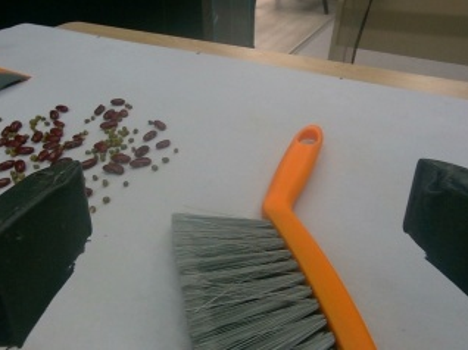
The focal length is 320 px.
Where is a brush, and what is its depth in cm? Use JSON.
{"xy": [268, 300], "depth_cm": 15.9}
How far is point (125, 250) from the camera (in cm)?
19.9
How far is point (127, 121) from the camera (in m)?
0.321
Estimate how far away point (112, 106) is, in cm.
34.6
